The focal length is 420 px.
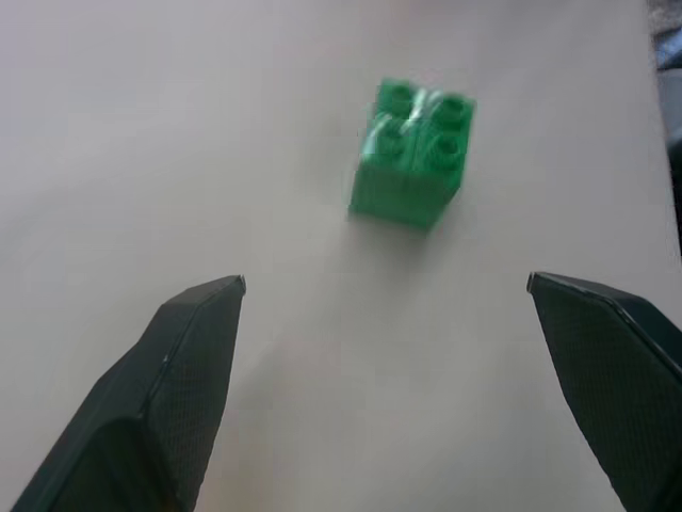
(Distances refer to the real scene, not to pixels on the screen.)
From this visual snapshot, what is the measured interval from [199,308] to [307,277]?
6.7 centimetres

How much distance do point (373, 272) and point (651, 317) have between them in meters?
0.08

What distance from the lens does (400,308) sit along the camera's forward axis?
13.6cm

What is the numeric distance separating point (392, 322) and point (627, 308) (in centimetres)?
7.2

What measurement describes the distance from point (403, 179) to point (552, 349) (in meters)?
0.06

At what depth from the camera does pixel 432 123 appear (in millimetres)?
126

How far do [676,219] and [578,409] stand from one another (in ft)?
0.37

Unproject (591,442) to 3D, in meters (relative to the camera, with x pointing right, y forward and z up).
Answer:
(0.046, 0.076, -0.034)

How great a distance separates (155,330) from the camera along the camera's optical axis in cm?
6.7

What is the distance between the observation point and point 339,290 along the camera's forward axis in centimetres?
13.8

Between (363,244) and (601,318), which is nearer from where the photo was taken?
(601,318)

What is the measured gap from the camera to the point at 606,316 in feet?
0.24

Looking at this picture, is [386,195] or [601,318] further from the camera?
[386,195]

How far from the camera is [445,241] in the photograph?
0.470 feet

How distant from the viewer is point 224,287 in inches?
3.51

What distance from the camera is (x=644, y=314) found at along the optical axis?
0.229 ft

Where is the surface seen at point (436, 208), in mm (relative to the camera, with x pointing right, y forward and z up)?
(30, 134, 16)

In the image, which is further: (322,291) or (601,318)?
(322,291)

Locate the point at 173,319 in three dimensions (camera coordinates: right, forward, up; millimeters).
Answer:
(-28, 70, -10)

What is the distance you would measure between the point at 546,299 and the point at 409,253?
0.182 feet

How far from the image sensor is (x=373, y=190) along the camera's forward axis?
0.14 metres
